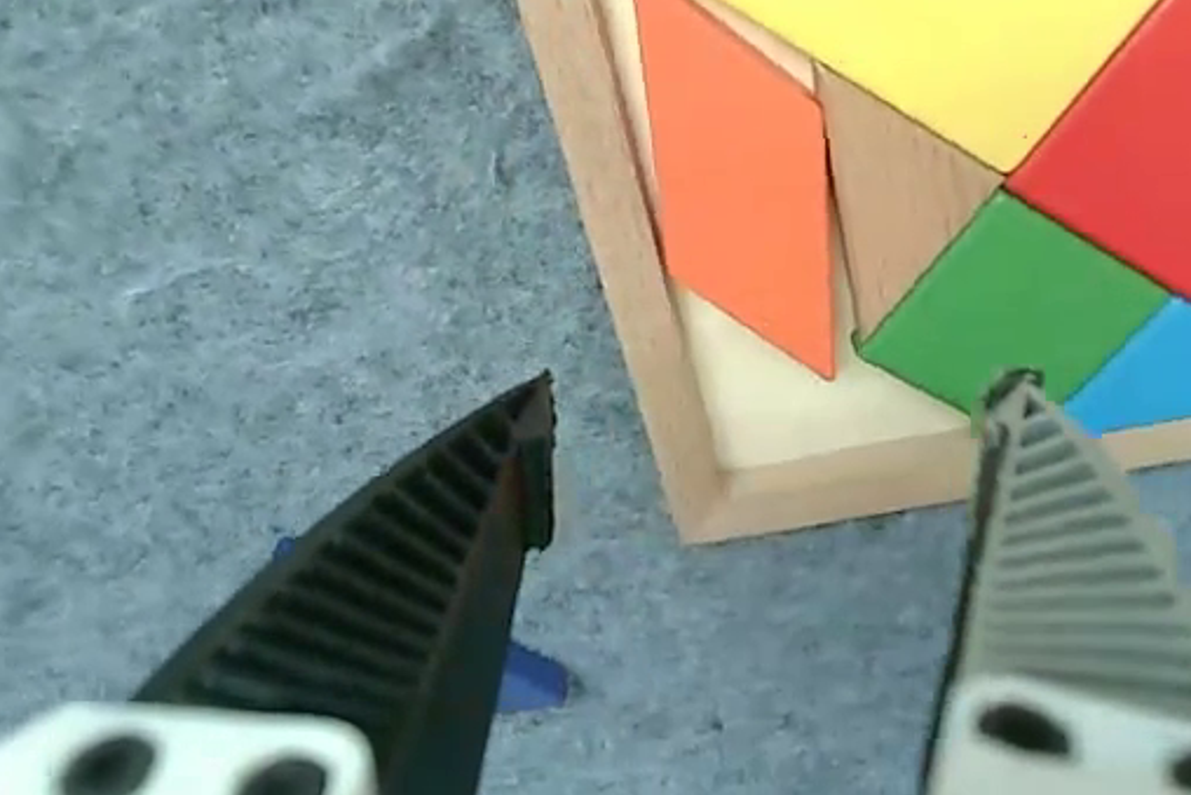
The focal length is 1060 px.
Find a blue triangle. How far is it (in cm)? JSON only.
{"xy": [1189, 371], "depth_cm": 16.9}
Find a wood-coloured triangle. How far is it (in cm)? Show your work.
Location: (896, 193)
Opposite edges: (839, 203), (1003, 176)
Size in the image = √((1003 - 839)² + (203 - 176)²) = 166 px
Physical size ≈ 2.4 cm
Depth = focal length × physical size / size in the image = 1060 × 2.4 / 166 = 15.3 cm
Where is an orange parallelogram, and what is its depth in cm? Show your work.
Location: (737, 170)
Opposite edges: (654, 177), (829, 161)
Size in the image = √((829 - 654)² + (177 - 161)²) = 176 px
Physical size ≈ 2.6 cm
Depth = focal length × physical size / size in the image = 1060 × 2.6 / 176 = 15.7 cm
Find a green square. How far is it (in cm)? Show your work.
Location: (1013, 301)
Opposite edges: (946, 401), (1087, 241)
Size in the image = √((1087 - 946)² + (401 - 241)²) = 213 px
Physical size ≈ 3.3 cm
Depth = focal length × physical size / size in the image = 1060 × 3.3 / 213 = 16.4 cm
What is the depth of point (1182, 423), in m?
0.175
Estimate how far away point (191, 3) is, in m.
0.155
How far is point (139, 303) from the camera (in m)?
0.179
